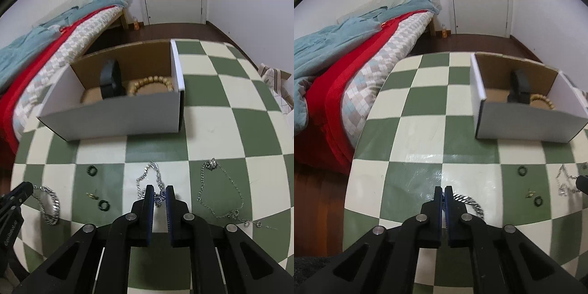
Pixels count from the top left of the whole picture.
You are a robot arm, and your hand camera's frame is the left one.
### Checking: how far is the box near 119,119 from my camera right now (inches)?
Somewhere near 6 in.

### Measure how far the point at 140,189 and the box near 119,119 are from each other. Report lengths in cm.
8 cm or so.

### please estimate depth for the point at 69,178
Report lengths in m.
Approximately 0.17 m.

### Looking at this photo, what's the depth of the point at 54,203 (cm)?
Around 16 cm.

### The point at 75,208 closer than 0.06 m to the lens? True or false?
false

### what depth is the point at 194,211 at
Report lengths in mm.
Estimated at 130 mm.

